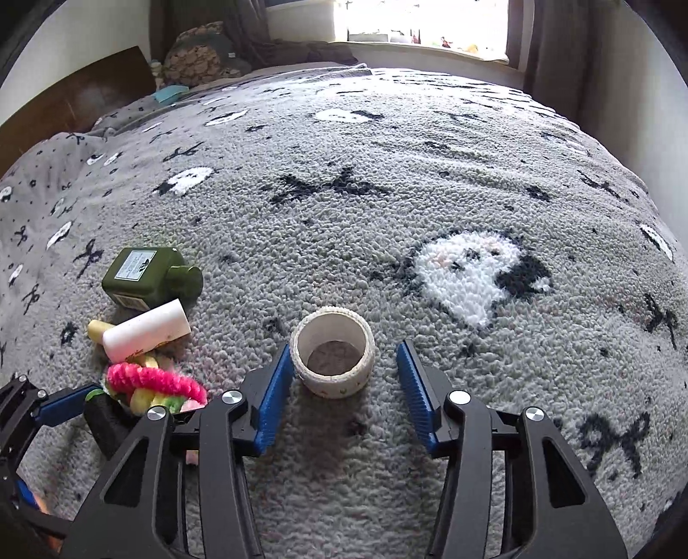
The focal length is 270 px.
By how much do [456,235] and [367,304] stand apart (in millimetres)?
80

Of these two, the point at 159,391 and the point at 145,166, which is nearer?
the point at 159,391

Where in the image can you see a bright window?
[422,21]

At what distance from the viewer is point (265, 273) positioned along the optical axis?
0.156m

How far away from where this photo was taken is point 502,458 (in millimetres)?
82

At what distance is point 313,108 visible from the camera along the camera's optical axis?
1.175 ft

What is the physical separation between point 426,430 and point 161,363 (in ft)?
0.457

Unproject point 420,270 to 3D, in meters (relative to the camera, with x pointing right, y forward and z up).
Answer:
(0.045, 0.149, 0.007)

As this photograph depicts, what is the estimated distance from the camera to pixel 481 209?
180 mm

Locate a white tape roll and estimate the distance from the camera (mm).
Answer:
(332, 357), 121 mm

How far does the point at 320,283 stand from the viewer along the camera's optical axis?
0.148 m

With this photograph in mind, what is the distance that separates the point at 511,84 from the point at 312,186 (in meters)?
1.518

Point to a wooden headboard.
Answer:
(64, 102)

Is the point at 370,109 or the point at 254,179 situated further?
the point at 370,109

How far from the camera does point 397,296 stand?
5.48 inches

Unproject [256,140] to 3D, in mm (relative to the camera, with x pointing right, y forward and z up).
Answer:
(-114, 297, 185)

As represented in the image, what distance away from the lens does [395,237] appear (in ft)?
0.542

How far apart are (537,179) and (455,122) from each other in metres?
0.158

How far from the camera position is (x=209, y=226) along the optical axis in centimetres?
19.0

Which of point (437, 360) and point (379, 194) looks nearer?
point (437, 360)
